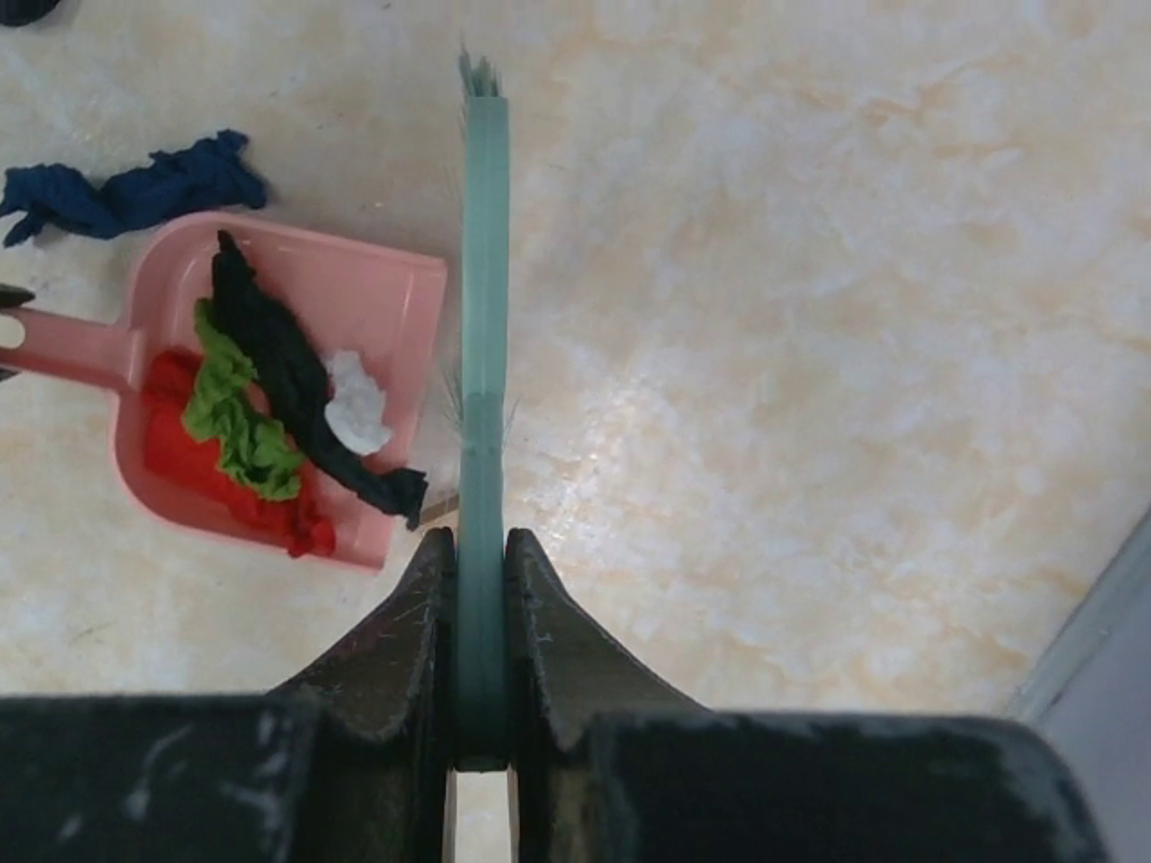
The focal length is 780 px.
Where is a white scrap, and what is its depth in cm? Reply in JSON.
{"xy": [353, 412], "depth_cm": 38.1}
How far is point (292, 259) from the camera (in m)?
0.376
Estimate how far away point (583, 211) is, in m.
0.379
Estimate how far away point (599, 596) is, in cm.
42.5
